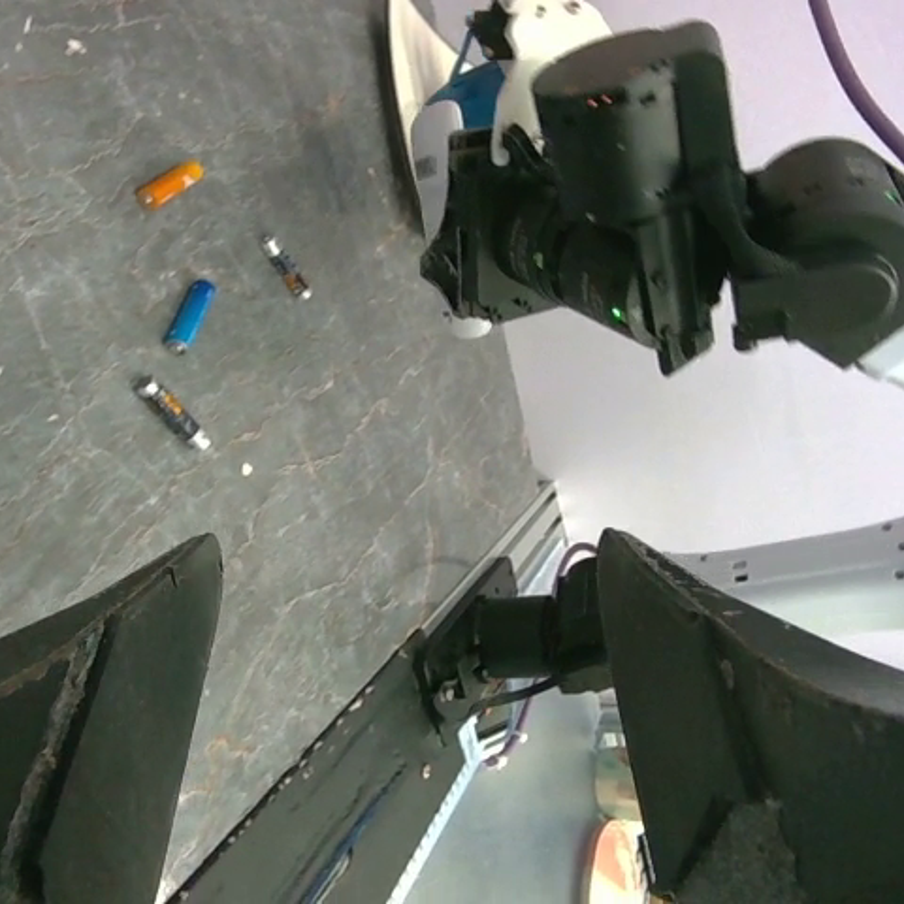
Query: The blue battery @ (191, 311) sits on which side of the fingers, left or right?
Result: left
Query: How far sideways must you move the gripper to be aligned with the orange battery @ (187, 174)? Roughly is fine. Spell it out.
Result: left by four inches
Query: How far is the blue battery @ (191, 311) in front of your fingers, counting only the direction they point? Roughly is fine. Spell it out.
Result: eight inches
